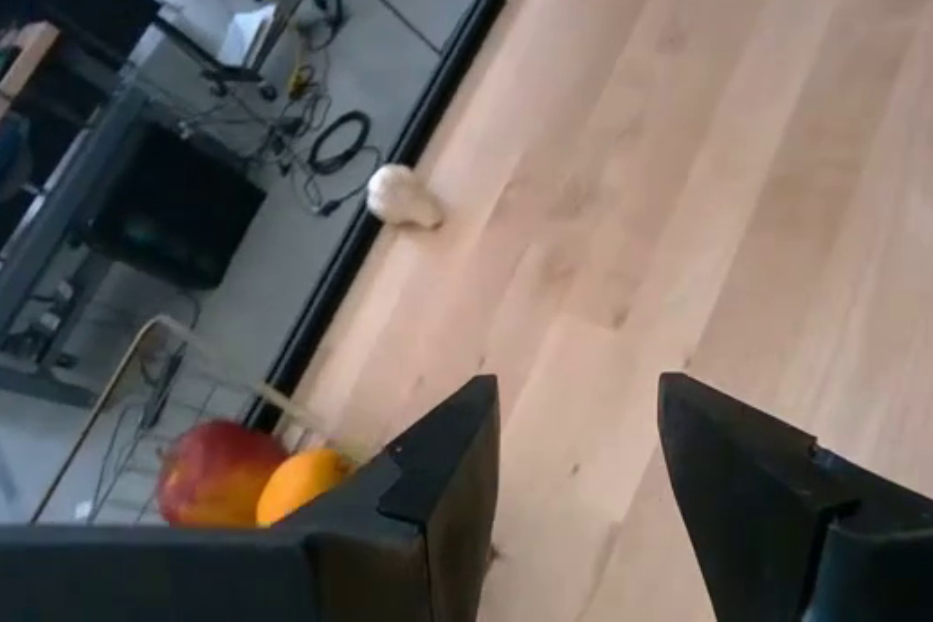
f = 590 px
the red apple target offset from fingertips ... Left: 20.8 cm, down: 17.2 cm, forward: 22.7 cm.
